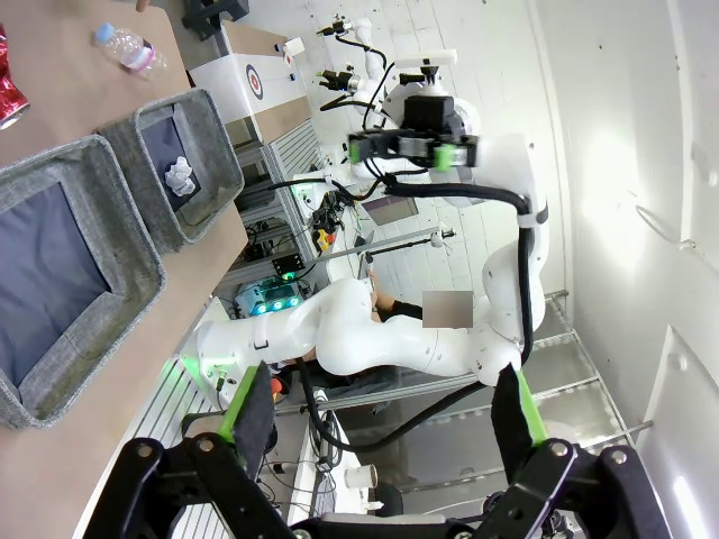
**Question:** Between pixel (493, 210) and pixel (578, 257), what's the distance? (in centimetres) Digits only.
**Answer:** 89

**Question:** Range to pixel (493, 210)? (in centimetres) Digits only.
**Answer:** 342

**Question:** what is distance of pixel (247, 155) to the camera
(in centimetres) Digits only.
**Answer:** 176

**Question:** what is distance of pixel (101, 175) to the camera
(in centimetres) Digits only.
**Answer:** 43

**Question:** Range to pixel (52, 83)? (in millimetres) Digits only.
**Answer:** 393

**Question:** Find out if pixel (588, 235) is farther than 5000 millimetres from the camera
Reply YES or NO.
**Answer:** NO

